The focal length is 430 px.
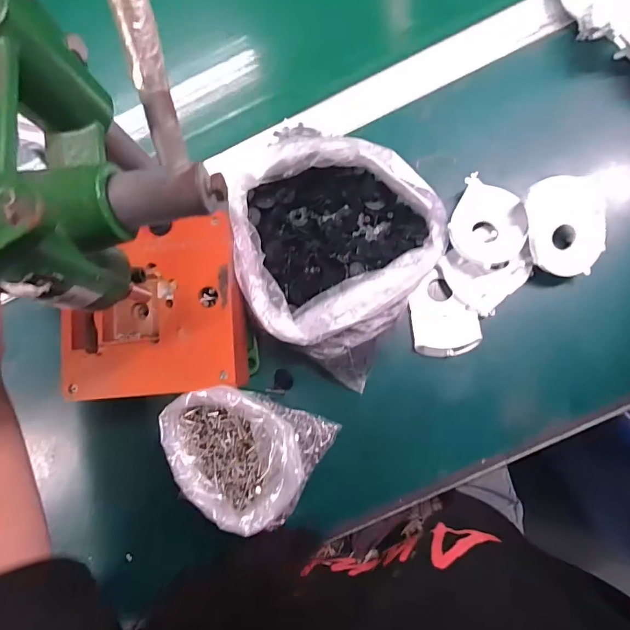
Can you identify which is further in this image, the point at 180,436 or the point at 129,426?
the point at 129,426

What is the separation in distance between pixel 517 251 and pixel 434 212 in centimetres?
8.4

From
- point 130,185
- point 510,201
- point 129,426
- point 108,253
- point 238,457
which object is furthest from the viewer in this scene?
point 129,426

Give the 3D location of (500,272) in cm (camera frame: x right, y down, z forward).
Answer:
(17.2, -3.9, 40.0)

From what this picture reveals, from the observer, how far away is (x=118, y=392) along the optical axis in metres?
0.362

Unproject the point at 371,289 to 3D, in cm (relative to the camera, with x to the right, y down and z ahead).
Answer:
(5.0, -2.2, 37.7)

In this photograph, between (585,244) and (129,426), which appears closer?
(585,244)

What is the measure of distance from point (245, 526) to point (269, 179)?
288 millimetres

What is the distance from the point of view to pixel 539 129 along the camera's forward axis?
414mm

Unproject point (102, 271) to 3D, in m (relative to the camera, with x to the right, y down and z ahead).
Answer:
(-0.117, -0.024, 0.237)

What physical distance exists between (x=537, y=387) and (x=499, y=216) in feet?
0.527

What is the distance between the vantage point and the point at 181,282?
370 mm

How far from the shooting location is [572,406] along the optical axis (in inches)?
15.20

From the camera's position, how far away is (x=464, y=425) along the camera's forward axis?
0.395 metres

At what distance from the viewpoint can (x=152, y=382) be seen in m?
0.358

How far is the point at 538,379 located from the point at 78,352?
0.410 metres

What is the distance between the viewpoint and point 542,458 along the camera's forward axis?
749 mm

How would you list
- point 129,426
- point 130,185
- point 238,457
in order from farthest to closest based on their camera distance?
point 129,426, point 238,457, point 130,185

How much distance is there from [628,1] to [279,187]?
360mm

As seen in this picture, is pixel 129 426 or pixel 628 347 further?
pixel 129 426

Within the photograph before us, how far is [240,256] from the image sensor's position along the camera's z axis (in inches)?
14.92

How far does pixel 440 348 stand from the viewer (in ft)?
1.289

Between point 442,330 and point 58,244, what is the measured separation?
0.309m
